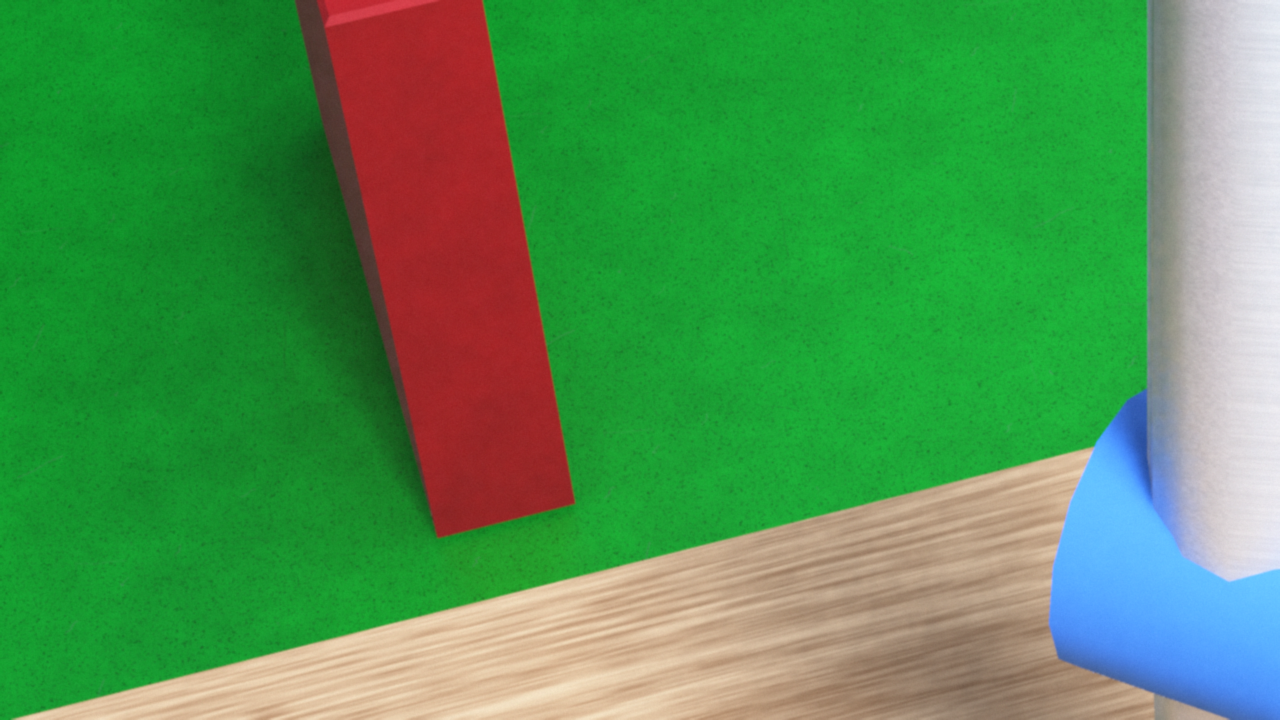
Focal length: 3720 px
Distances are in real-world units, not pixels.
Please determine how far apart pixel (x=1155, y=507) and pixel (x=486, y=494) are.
1.6m
What's the camera depth reading for pixel (x=1104, y=692)?
1.0m
How far is pixel (x=642, y=172) to pixel (x=1104, y=692)?
1.7m
